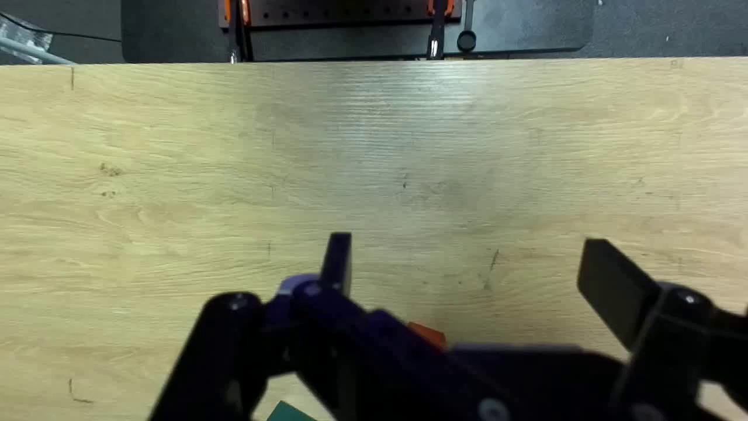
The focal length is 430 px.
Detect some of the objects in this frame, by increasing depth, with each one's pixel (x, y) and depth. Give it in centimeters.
orange block: [437, 338], 44.3 cm
clear plastic bag: [9, 29], 143.5 cm

